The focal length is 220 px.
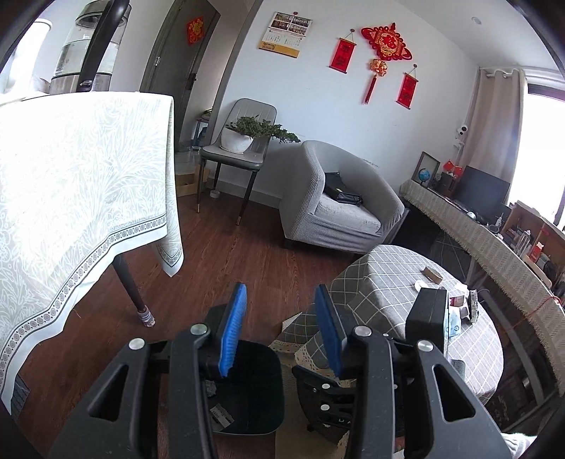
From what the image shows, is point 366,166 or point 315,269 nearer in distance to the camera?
point 315,269

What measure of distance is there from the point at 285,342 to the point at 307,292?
19.13 inches

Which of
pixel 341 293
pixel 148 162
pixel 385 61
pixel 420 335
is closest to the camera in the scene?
pixel 420 335

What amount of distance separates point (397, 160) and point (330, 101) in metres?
0.763

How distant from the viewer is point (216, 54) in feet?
6.203

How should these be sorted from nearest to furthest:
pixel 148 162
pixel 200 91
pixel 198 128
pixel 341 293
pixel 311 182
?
pixel 148 162 < pixel 341 293 < pixel 311 182 < pixel 200 91 < pixel 198 128

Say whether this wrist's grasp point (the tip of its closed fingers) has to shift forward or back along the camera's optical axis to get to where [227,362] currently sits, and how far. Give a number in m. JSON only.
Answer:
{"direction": "back", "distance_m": 0.053}

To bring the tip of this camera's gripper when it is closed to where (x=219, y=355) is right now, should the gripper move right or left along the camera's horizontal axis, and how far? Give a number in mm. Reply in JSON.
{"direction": "left", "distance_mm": 24}

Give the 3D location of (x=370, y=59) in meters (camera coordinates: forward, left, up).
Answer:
(1.220, -0.733, 1.418)

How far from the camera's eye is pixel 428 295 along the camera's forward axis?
5.44 inches

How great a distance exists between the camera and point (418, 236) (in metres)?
1.652

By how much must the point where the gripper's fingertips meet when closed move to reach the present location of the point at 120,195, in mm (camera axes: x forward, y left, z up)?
(150, 262, 97)

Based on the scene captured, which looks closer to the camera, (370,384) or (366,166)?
(370,384)

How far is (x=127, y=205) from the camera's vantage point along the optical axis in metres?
0.304

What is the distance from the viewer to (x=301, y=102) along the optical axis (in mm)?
1456

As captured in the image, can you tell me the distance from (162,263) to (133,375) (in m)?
0.512

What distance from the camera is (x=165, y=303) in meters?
0.738

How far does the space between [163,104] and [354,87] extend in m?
1.631

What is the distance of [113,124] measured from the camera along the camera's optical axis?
0.201m

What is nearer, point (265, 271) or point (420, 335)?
point (420, 335)

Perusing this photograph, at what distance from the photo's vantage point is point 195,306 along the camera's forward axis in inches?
31.03

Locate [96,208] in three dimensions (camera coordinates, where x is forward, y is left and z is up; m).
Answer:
(0.231, 0.269, 0.038)

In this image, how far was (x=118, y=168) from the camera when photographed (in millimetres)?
251

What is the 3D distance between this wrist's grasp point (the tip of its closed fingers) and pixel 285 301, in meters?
0.893

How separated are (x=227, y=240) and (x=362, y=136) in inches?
52.08

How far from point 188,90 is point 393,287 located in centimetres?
282.7

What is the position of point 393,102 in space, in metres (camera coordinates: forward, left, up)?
(1.390, -0.939, 1.093)
